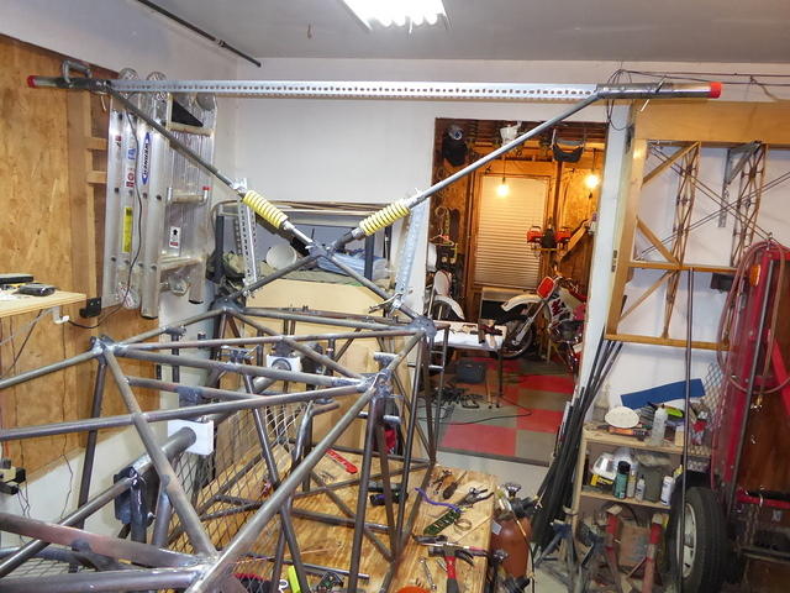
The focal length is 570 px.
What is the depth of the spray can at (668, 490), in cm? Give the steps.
Opposite edges: (670, 475), (664, 504)
Physical size ≈ 15.2 cm
Size in pixels = √((670 - 664)² + (504 - 475)²) = 30 px
Distance from the camera = focal length × physical size / size in pixels = 570 × 15.2 / 30 = 288.8 cm
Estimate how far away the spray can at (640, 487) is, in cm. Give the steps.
Opposite edges: (641, 477), (638, 500)
Physical size ≈ 13.4 cm
Size in pixels = √((641 - 638)² + (500 - 477)²) = 23 px
Distance from the camera = focal length × physical size / size in pixels = 570 × 13.4 / 23 = 332.1 cm
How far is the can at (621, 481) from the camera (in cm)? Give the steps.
Opposite edges: (624, 460), (618, 498)
Physical size ≈ 20.0 cm
Size in pixels = √((624 - 618)² + (498 - 460)²) = 38 px
Distance from the camera = focal length × physical size / size in pixels = 570 × 20.0 / 38 = 300.0 cm
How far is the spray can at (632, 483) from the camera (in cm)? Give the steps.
Opposite edges: (633, 469), (630, 497)
Physical size ≈ 17.3 cm
Size in pixels = √((633 - 630)² + (497 - 469)²) = 28 px
Distance from the camera = focal length × physical size / size in pixels = 570 × 17.3 / 28 = 352.2 cm
